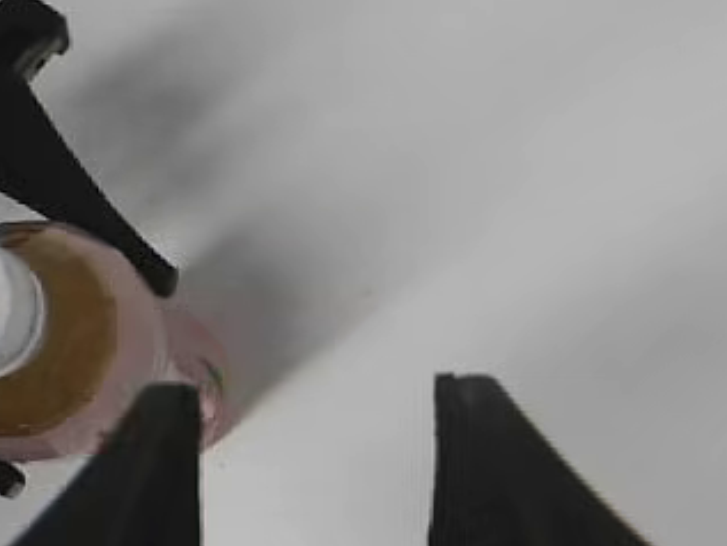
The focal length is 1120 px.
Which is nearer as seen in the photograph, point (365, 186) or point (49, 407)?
point (49, 407)

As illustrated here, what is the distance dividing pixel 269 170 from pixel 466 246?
0.088 metres

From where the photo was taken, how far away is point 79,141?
0.475m

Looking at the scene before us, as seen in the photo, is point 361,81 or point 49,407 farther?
point 361,81

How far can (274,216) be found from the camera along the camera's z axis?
0.464 m

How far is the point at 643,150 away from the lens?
459 mm

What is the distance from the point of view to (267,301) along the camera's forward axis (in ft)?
1.501

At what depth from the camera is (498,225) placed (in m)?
0.457

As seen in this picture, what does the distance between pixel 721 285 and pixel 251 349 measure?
187 mm

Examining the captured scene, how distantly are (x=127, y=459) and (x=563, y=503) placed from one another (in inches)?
1.46

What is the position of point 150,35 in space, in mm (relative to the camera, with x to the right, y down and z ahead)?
(-93, -103, 483)

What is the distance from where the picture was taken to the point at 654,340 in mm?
444

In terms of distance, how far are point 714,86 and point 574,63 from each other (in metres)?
0.057

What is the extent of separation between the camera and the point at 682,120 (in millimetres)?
460

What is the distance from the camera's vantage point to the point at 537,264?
453mm

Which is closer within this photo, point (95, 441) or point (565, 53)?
point (95, 441)

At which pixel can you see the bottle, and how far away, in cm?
(83, 340), 27.2 cm

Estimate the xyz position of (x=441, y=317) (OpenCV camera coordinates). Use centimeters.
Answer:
(3.1, 1.8, 45.1)
